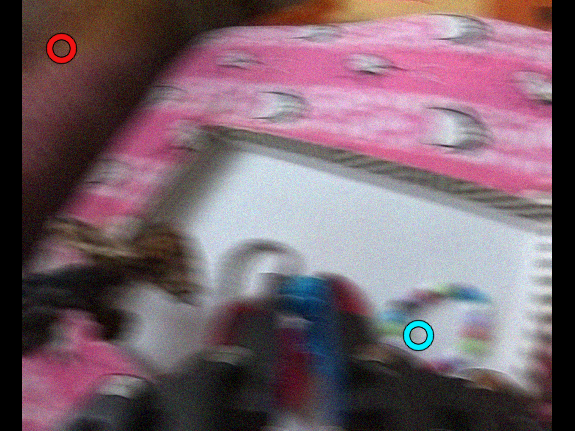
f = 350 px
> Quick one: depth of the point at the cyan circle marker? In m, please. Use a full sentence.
The camera sees the point at the cyan circle marker at a depth of 0.219 metres.
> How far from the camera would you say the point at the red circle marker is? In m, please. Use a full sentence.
The depth of the point at the red circle marker is 0.425 metres.
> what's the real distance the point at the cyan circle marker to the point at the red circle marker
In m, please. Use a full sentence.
The 3D distance between the point at the cyan circle marker and the point at the red circle marker comes to 0.603 metres.
